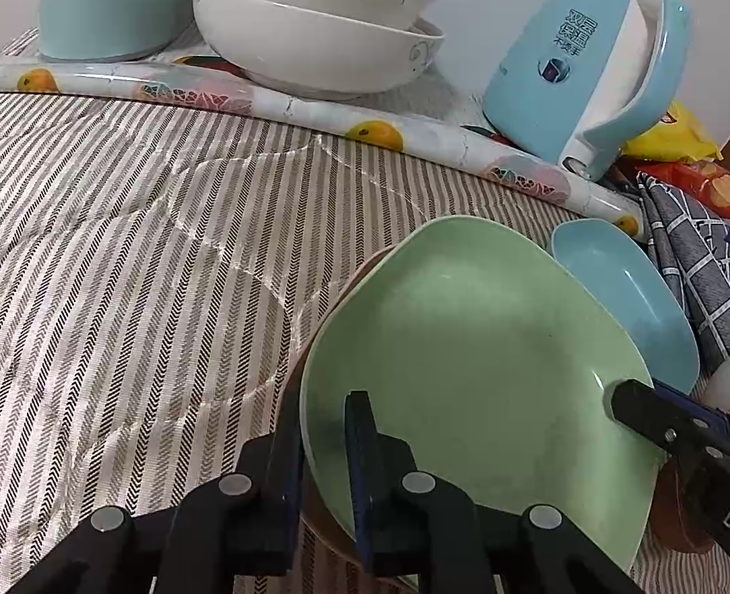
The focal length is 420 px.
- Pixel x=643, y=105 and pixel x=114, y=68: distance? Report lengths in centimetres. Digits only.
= 36.9
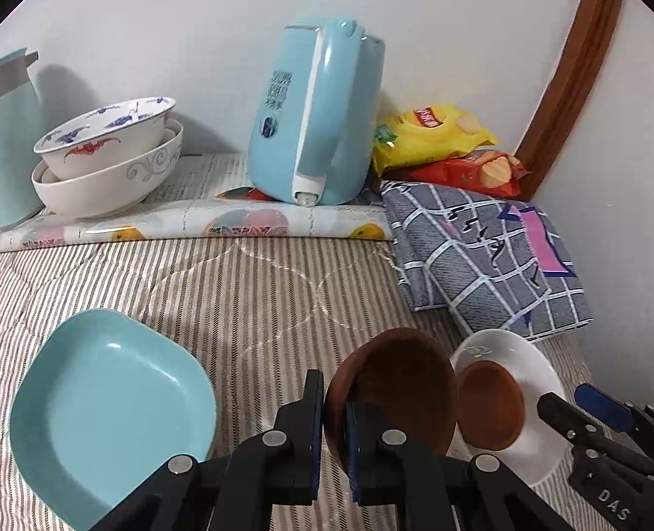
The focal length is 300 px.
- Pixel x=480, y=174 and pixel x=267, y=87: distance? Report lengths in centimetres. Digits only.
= 26.2
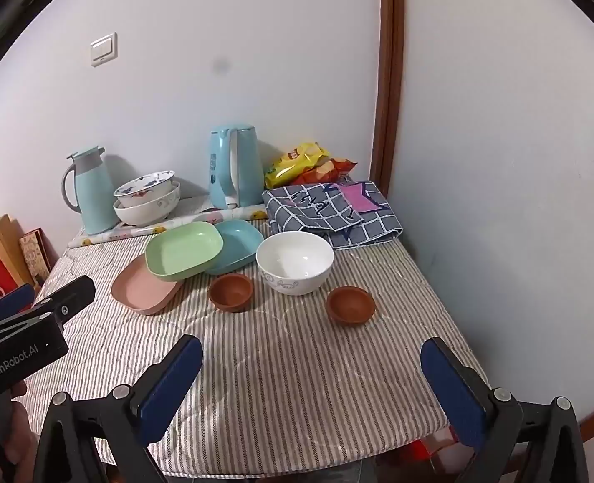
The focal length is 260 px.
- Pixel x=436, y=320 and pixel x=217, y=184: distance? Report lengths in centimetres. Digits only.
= 54.2
